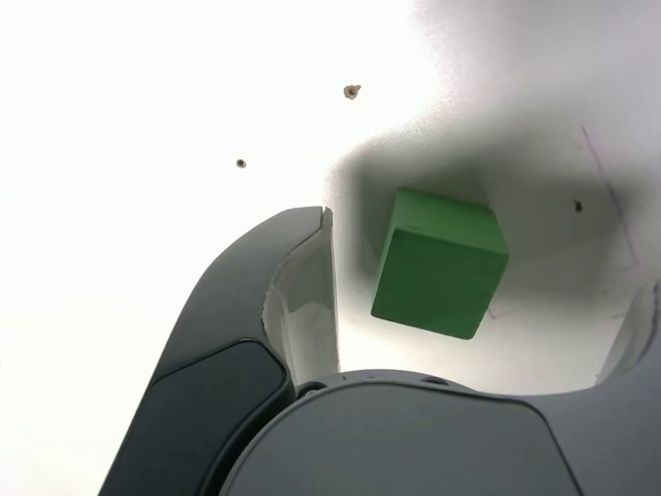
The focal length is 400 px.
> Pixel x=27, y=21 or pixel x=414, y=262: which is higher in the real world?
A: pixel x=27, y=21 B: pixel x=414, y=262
B
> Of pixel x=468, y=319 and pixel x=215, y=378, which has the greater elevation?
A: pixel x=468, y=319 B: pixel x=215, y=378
B
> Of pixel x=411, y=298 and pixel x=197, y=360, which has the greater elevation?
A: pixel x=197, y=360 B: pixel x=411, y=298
A
